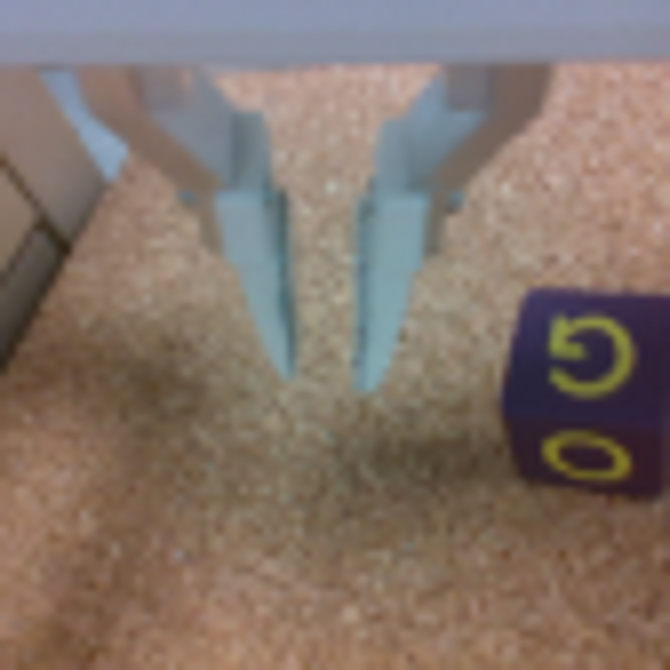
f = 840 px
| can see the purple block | Y |
